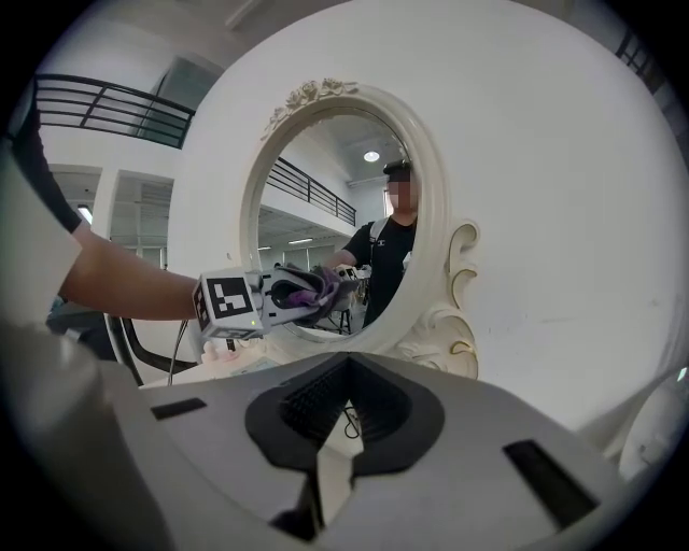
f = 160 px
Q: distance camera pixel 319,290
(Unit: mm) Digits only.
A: 290
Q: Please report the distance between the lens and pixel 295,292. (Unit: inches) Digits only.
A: 11.4
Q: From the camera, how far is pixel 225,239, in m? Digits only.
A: 0.446
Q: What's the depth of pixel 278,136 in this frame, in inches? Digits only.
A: 14.0
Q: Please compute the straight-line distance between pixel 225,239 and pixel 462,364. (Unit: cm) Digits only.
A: 66.8
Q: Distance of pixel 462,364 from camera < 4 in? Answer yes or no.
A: No
